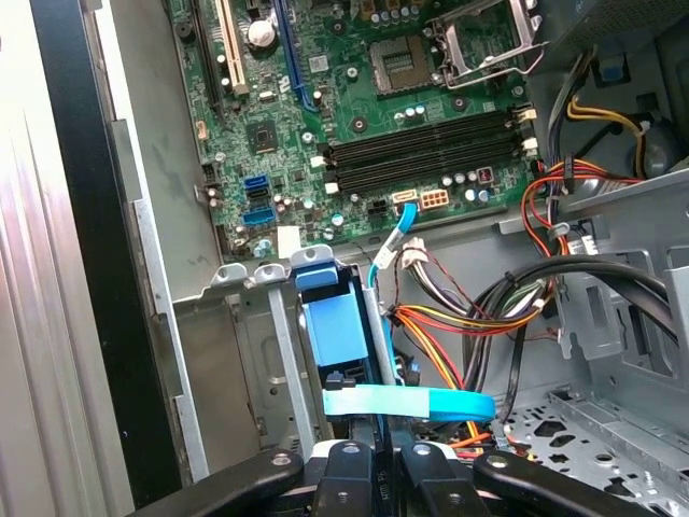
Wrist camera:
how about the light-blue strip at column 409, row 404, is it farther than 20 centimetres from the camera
no

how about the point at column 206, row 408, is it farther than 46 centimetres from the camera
no

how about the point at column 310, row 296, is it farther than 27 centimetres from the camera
no

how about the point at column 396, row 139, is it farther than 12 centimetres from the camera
yes

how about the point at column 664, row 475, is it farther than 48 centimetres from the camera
no

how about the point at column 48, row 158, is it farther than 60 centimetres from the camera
no

